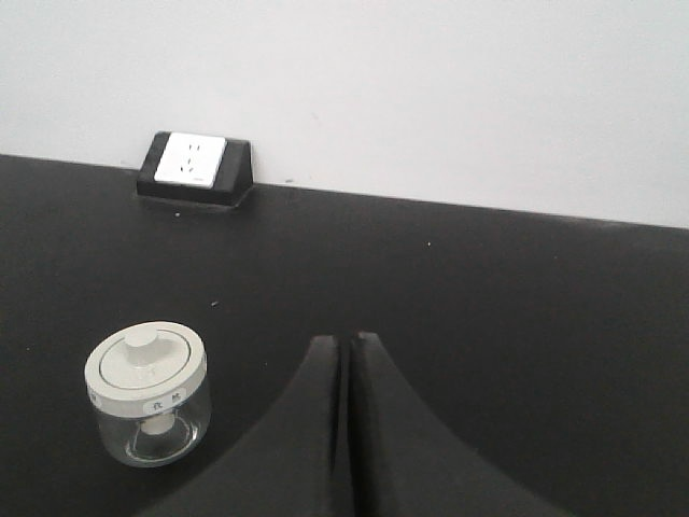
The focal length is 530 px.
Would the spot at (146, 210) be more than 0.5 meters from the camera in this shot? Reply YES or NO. YES
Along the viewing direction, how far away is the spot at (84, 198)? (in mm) 767 millimeters
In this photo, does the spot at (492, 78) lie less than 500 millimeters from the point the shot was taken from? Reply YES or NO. NO
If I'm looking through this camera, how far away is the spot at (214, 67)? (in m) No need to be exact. 0.76 meters
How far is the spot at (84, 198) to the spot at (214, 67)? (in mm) 264 millimeters
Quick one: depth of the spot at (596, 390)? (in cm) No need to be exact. 49 centimeters
